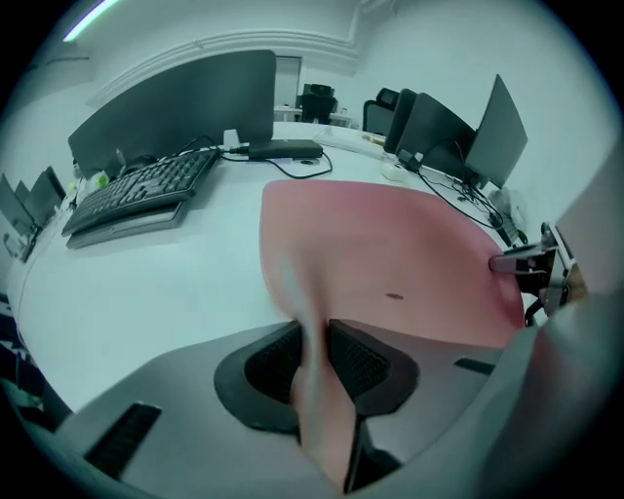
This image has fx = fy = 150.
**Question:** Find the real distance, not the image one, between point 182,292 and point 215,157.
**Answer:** 24.1 centimeters

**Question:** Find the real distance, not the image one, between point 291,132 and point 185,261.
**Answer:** 65.0 centimeters

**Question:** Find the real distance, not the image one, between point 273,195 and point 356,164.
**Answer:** 26.4 centimeters

